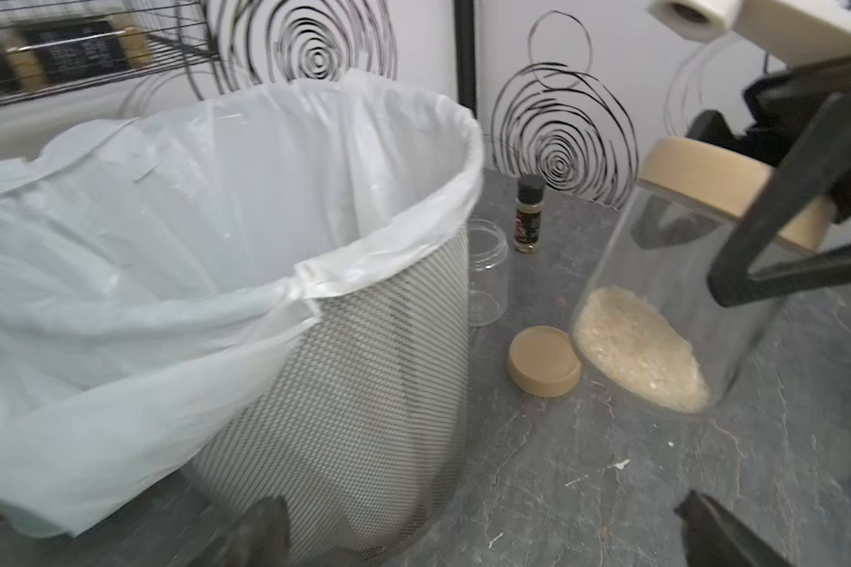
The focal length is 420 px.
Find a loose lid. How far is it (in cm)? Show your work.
Position in the image: (543, 361)
Edge pixels: (525, 328), (559, 396)
Apparent span = √((559 − 525)² + (396 − 328)²) = 76 px
Real span ≈ 8.3 cm
Depth = focal length × real span ÷ apparent span = 420 × 8.3 ÷ 76 = 45.9 cm
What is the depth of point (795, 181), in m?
0.158
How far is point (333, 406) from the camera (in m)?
0.212
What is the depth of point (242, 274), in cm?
34.6
